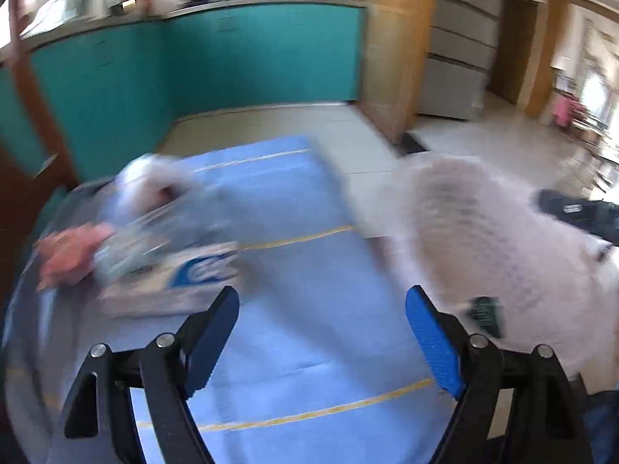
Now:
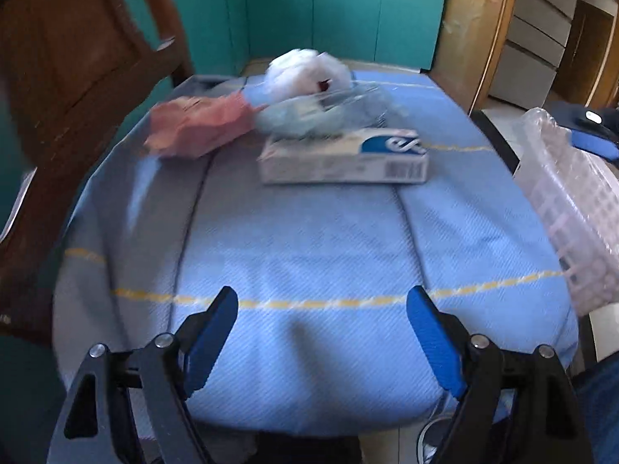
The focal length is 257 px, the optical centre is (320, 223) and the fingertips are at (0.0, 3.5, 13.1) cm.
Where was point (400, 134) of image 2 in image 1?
[214, 252]
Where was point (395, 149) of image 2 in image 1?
[194, 280]
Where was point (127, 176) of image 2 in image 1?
[35, 301]
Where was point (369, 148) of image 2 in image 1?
[175, 280]
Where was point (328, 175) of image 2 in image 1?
[150, 309]
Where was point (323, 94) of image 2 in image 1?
[149, 214]
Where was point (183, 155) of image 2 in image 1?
[65, 282]
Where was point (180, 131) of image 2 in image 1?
[47, 273]
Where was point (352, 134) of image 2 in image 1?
[167, 263]
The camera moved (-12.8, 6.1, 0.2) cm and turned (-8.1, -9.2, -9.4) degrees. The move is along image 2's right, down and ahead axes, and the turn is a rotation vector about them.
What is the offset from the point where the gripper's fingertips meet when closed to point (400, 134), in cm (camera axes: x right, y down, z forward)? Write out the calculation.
In image 1: (214, 252)
Lens distortion: too large to triangulate
Depth ≈ 20.9 cm
Right of the camera ≈ 7.1 cm
Down from the camera ≈ -7.8 cm
Offset = (right, down, depth) − fingertips = (7.1, -7.8, 20.9) − (0.0, 3.5, 13.1) = (7.1, -11.3, 7.8) cm
Would the fingertips close on that exact spot? no
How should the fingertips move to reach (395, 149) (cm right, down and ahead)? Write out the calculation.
In image 1: (194, 280)
Lens distortion: too large to triangulate
Depth ≈ 19.4 cm
Right of the camera ≈ 6.1 cm
Down from the camera ≈ -5.9 cm
Offset = (right, down, depth) − fingertips = (6.1, -5.9, 19.4) − (0.0, 3.5, 13.1) = (6.1, -9.4, 6.3) cm
Would the fingertips close on that exact spot? no
